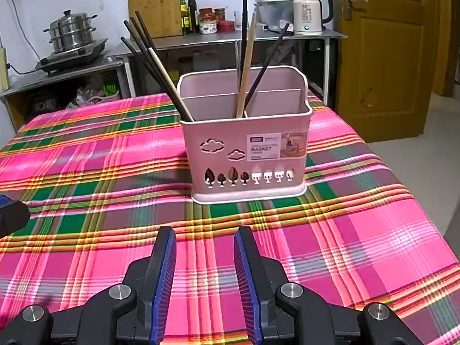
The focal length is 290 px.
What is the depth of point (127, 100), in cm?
73.4
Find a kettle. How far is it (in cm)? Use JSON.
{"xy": [307, 6], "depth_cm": 117.2}
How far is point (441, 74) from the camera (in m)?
2.169
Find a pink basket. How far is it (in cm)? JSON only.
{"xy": [252, 156], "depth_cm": 32.7}
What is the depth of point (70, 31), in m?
1.302
